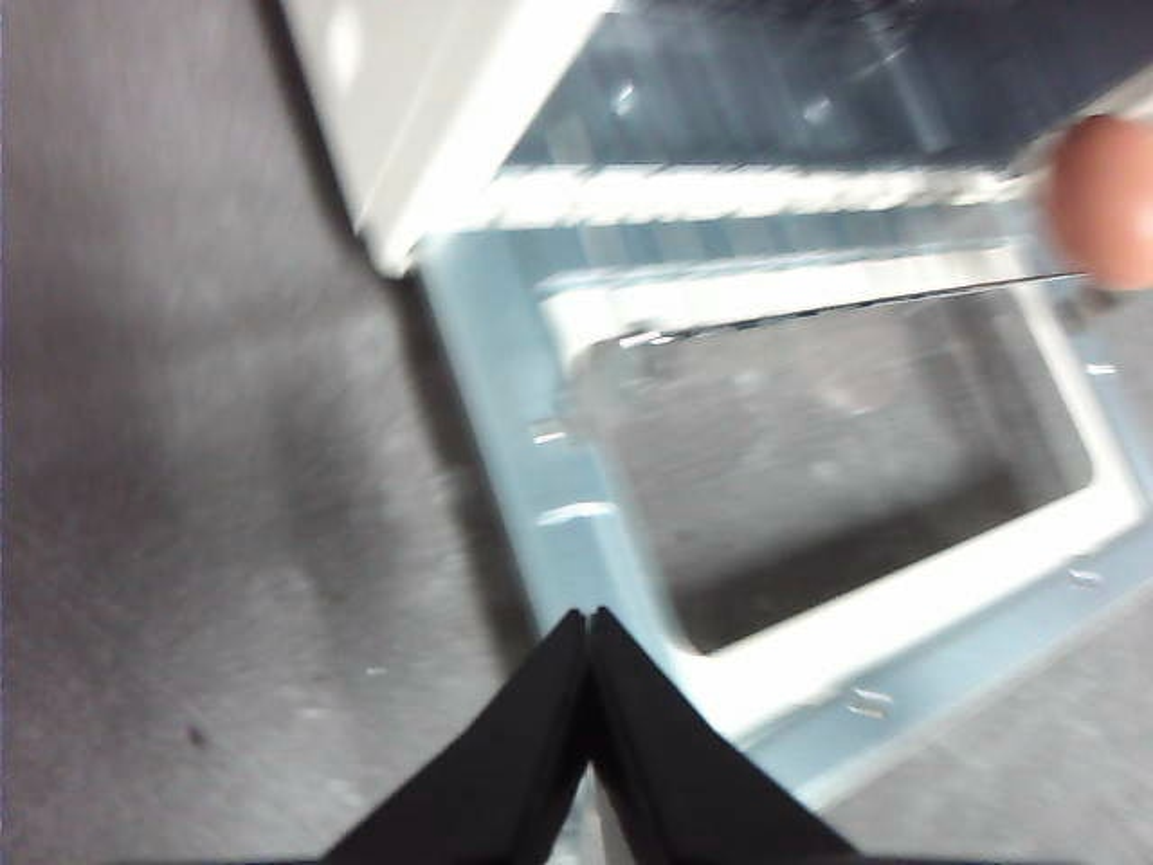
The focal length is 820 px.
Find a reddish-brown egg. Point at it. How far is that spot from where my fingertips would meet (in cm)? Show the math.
Where the fingertips would meet: at (596, 630), depth ≈ 12.3 cm
Reddish-brown egg: at (1099, 199), depth ≈ 28.4 cm
Forward = object depth − fingertip depth = 28.4 − 12.3 = 16.1 cm
Right of the fingertips ≈ 17.5 cm
Down from the fingertips ≈ -11.1 cm
Straight-line distance = √(forward² + right² + down²) = √(16.1² + 17.5² + (-11.1)²) = 26.2 cm
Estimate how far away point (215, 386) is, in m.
0.21
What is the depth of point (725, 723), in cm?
20.5
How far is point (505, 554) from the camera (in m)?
0.23
